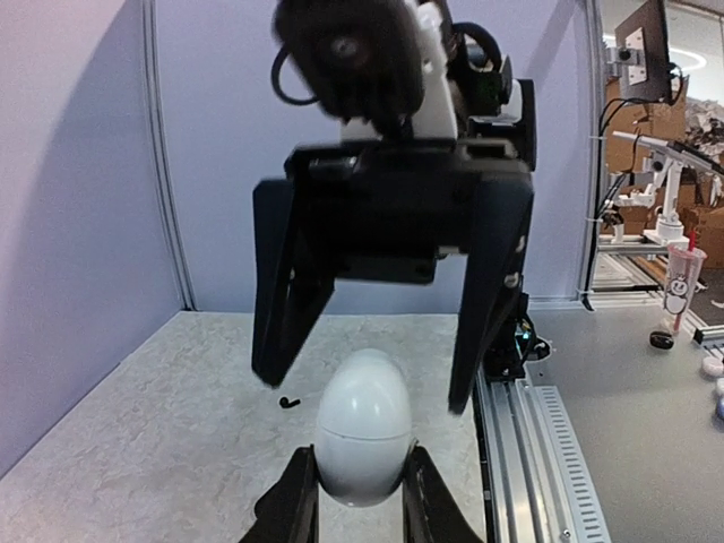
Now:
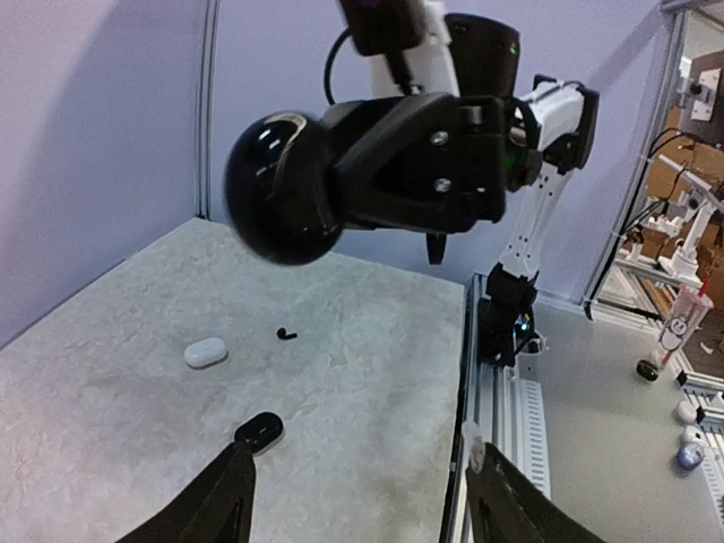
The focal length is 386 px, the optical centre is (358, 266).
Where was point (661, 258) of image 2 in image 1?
[646, 231]
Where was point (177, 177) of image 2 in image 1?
[154, 274]
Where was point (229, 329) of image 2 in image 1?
[232, 409]
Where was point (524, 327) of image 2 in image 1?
[525, 336]
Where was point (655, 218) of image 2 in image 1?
[628, 195]
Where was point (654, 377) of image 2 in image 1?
[670, 344]
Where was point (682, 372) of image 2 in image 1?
[697, 330]
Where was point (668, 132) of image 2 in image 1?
[611, 105]
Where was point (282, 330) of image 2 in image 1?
[284, 400]
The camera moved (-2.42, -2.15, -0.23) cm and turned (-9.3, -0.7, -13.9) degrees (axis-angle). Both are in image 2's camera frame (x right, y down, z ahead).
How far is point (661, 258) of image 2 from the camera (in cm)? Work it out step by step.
In image 1: (646, 231)
Lens distortion: too large to triangulate
Depth ≈ 112.9 cm
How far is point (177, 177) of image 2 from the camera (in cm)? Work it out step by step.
In image 1: (154, 274)
Lens distortion: too large to triangulate
Depth ≈ 86.4 cm
